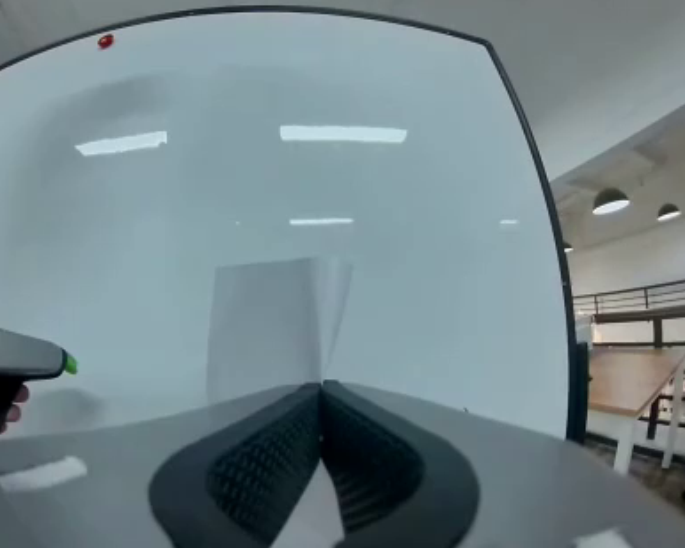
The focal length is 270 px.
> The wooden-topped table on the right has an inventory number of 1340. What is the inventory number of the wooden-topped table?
The table's inventory number is 1340.
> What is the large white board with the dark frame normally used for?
Writing and drawing with markers
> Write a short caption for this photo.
A gripper holds a white sheet in front of a large, glossy whiteboard.
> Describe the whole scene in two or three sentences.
A gripper with dark, textured fingers faces a large white board with a dark frame, holding what looks like a sheet of white paper against it. A small red object is near the top of the board, and a hand with a grey, green-tipped object shows at the left edge. On the right, the room beyond has hanging lamps, a railing and a wooden-topped table.
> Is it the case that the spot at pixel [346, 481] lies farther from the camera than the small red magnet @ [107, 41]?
no
